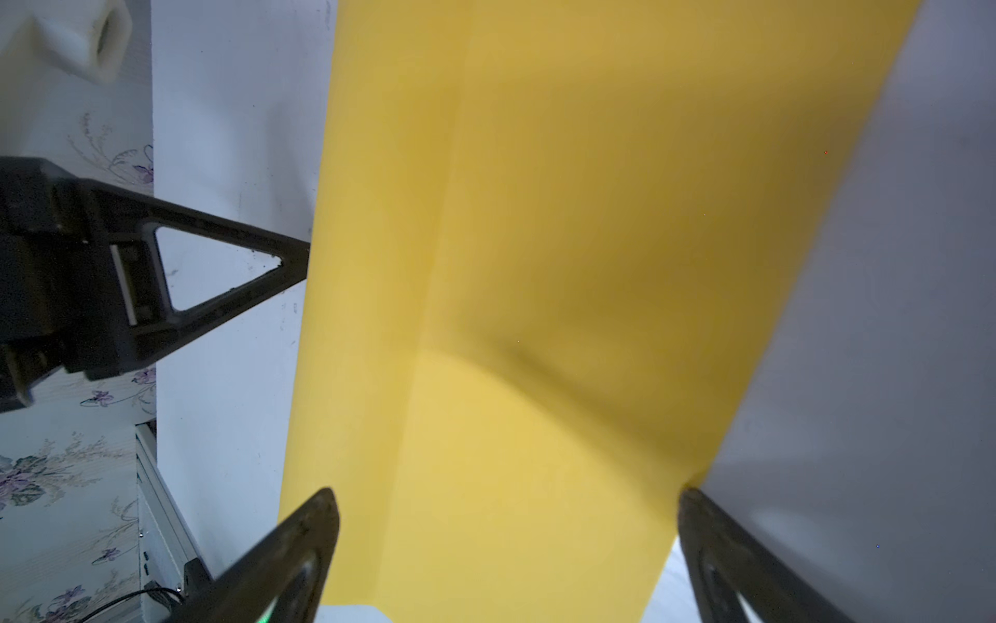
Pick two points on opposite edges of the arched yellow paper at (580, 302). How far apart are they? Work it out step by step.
Real size ≈ 16.7 cm
Edge pixels: (310, 270), (774, 325)
Size in pixels = √((774 − 310)² + (325 − 270)²) = 467 px
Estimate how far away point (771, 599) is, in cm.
6.2
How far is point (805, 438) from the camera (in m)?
0.082
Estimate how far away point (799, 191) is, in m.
0.079
